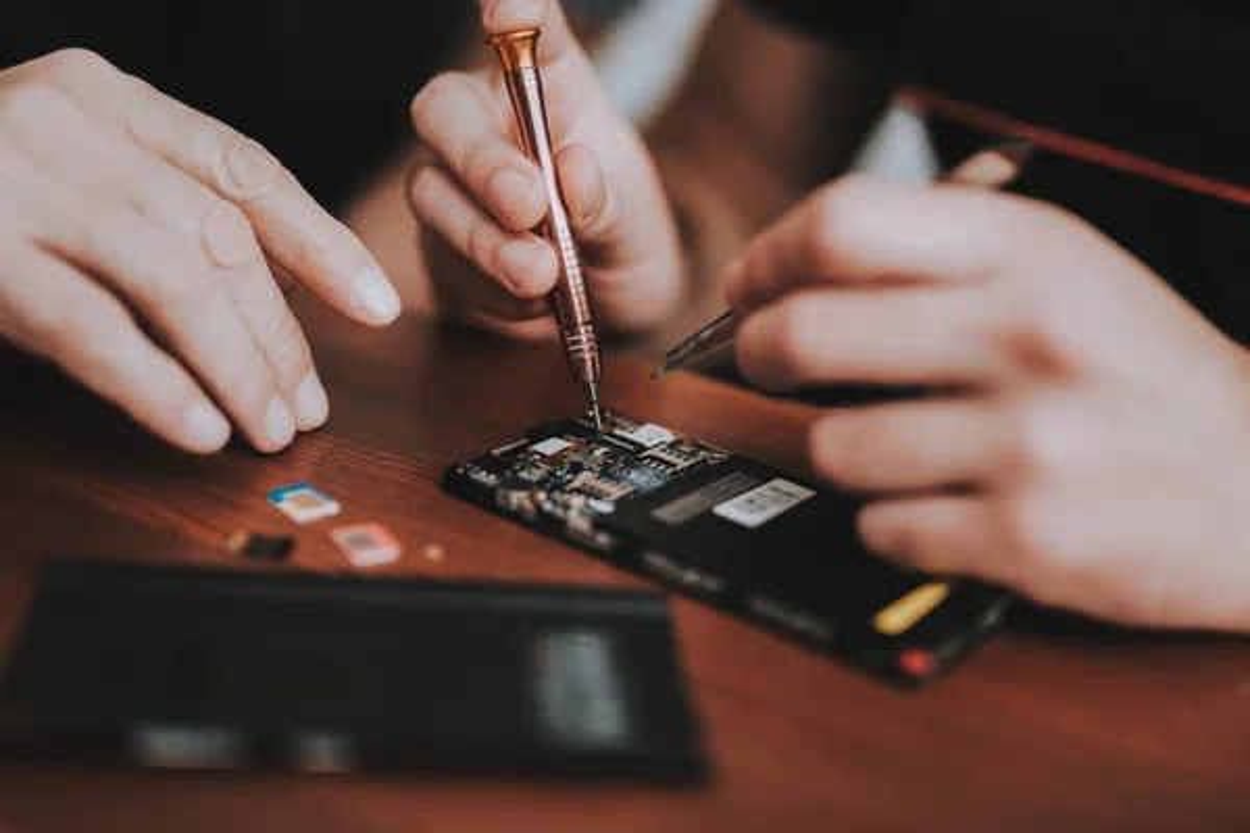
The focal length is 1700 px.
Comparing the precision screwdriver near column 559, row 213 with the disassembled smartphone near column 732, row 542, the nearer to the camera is the disassembled smartphone.
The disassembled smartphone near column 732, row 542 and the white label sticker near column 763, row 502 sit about 0.9 in from each other.
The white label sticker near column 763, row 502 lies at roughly 15.6 in from the camera.
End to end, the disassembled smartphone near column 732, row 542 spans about 4.9 in.
